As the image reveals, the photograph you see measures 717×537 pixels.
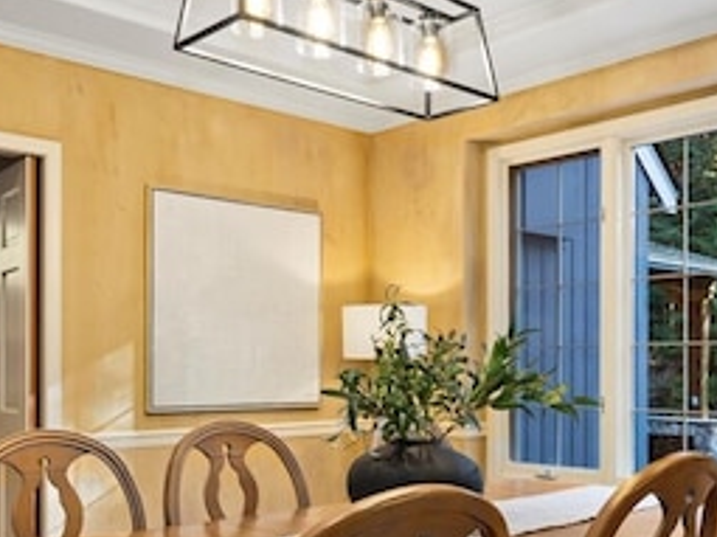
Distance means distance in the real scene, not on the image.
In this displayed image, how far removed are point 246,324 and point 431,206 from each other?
1138 millimetres

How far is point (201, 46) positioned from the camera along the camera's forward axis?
2394 mm

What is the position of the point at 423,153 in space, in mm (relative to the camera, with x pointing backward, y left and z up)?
(-4722, -336, 577)

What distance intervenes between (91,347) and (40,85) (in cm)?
109

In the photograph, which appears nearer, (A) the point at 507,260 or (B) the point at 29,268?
(B) the point at 29,268

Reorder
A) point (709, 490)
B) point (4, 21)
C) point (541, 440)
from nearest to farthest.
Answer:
1. point (709, 490)
2. point (4, 21)
3. point (541, 440)

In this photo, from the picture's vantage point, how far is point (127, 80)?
4.04 metres

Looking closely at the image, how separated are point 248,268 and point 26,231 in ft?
3.52

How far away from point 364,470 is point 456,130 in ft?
8.51

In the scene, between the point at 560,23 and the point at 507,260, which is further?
the point at 507,260

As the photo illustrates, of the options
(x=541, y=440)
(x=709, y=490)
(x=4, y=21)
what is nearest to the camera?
(x=709, y=490)

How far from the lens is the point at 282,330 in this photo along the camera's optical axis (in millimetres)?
4459

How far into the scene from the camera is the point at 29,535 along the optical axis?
7.26 ft

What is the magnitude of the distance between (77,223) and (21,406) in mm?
805

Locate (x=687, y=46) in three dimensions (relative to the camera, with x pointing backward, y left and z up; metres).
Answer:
(-3.70, -1.32, 0.87)

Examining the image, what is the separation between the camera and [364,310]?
4.45 meters

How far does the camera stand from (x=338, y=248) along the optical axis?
478cm

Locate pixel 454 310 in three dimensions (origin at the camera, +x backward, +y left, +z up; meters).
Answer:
(-4.45, -0.48, -0.23)

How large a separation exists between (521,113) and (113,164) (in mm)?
1887

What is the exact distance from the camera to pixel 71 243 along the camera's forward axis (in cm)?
378

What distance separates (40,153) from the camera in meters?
3.73

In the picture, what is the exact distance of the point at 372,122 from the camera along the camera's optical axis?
483 centimetres

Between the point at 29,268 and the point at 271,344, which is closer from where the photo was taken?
the point at 29,268
